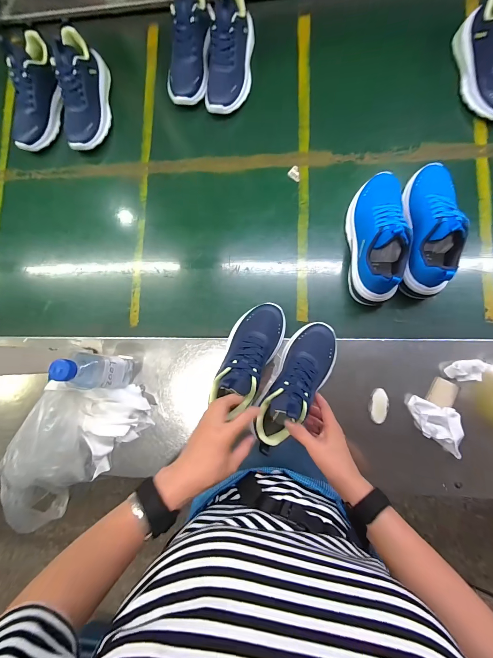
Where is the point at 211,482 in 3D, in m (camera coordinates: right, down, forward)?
(-0.043, 0.189, 0.343)

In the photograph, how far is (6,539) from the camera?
128.8 cm

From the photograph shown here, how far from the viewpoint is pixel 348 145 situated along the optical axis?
586mm

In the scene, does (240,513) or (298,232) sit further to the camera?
(298,232)

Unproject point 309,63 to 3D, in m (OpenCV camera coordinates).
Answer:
(0.135, -0.568, 0.597)

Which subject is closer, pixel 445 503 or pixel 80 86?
pixel 80 86

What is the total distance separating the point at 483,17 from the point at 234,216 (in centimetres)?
56.2

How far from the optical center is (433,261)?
518 mm

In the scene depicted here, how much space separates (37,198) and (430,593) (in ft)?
2.979

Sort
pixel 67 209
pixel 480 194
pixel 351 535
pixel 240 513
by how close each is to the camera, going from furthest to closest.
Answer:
pixel 67 209, pixel 480 194, pixel 351 535, pixel 240 513

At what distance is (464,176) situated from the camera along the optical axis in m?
0.551

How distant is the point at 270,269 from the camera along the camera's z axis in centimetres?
56.7

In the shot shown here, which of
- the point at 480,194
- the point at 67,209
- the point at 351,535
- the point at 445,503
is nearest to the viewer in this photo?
the point at 351,535

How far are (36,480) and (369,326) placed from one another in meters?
0.653

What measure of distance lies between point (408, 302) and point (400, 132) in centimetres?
35.8

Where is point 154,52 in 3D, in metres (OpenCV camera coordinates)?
(-0.210, -0.630, 0.636)

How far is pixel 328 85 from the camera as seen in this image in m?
0.592

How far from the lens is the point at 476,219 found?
0.538 meters

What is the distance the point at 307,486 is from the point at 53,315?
592 mm

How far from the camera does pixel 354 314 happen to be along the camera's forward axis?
54.0cm

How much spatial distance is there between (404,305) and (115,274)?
1.941 ft

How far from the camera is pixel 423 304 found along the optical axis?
21.13 inches

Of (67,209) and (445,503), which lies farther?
(445,503)
